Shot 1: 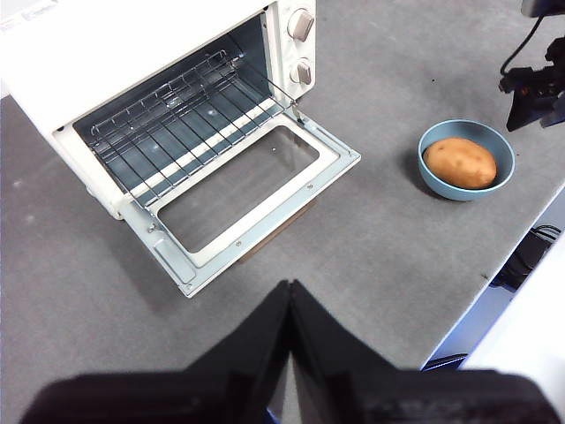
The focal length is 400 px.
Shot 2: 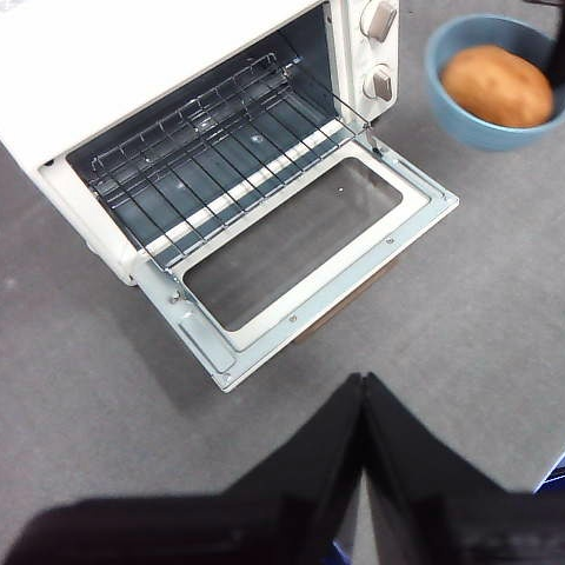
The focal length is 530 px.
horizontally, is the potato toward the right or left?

Right

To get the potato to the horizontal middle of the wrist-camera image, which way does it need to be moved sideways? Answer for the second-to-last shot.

Left

